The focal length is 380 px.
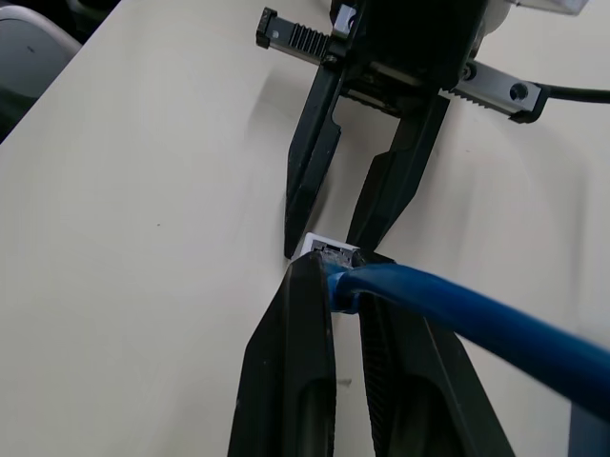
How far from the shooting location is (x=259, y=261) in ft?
0.51

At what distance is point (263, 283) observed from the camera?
0.15 metres

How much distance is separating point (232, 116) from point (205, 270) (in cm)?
7.1

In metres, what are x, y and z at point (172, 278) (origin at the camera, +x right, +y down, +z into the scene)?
(-0.052, 0.020, 0.149)

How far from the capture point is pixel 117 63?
16.8 cm

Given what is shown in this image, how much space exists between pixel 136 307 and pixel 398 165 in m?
0.11

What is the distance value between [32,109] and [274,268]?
4.80 inches

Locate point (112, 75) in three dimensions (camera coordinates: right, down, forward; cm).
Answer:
(-8.4, -6.8, 16.6)

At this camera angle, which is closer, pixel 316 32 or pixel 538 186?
pixel 316 32

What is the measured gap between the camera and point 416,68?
0.386 feet

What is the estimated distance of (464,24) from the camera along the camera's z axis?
0.11m

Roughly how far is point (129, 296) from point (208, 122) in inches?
3.19

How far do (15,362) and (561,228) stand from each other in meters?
0.24

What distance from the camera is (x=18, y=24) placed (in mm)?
281

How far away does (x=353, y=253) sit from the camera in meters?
0.12

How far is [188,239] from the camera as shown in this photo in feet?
0.50

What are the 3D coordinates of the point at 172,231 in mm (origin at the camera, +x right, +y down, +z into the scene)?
(-53, 1, 153)

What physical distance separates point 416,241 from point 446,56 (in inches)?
3.19

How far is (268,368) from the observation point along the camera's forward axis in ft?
0.20

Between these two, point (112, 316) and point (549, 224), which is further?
point (549, 224)

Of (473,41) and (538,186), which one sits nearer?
(473,41)
